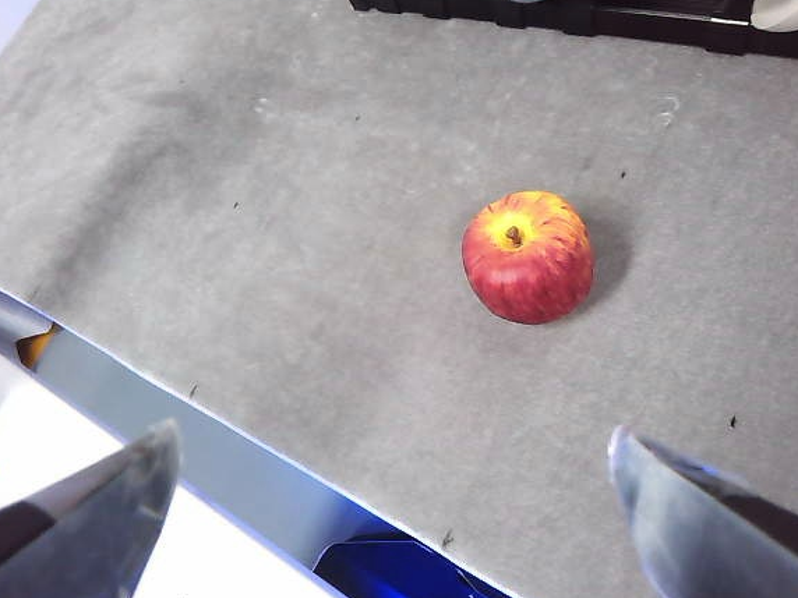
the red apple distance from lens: 13.0 inches
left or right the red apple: right
